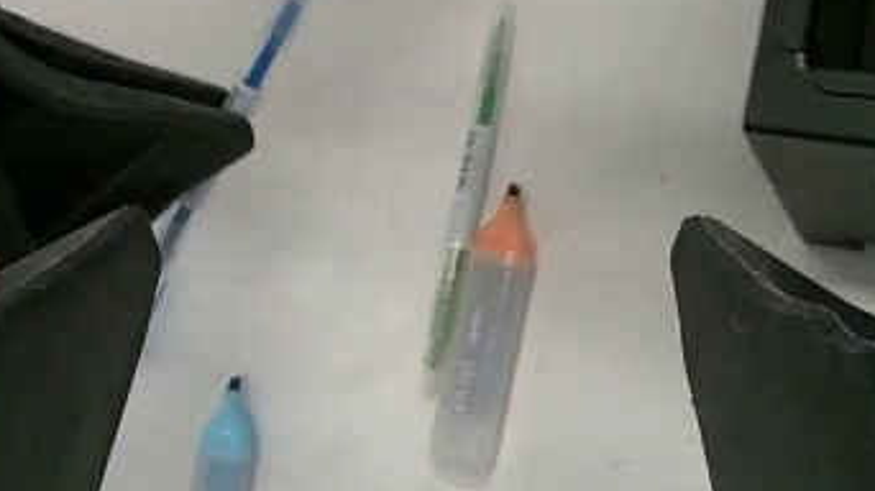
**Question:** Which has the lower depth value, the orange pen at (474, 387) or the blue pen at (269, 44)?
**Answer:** orange pen

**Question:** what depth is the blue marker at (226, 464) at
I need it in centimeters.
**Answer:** 38.6

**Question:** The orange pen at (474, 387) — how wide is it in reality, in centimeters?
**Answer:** 2.3

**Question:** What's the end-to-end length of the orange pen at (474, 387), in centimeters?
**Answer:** 10.7

